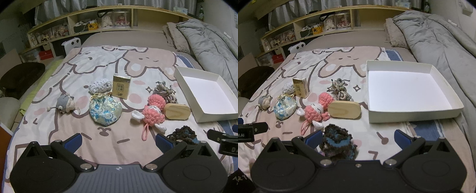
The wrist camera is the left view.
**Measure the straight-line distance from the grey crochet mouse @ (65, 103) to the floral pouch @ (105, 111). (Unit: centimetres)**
12.2 cm.

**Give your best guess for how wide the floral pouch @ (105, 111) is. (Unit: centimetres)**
9.4 cm.

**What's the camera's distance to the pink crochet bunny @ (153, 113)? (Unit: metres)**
0.274 m.

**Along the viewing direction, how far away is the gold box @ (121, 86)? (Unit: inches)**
13.4 in.

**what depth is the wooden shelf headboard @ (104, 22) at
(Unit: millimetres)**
954 mm.

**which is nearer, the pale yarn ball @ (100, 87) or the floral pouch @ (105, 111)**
The floral pouch.

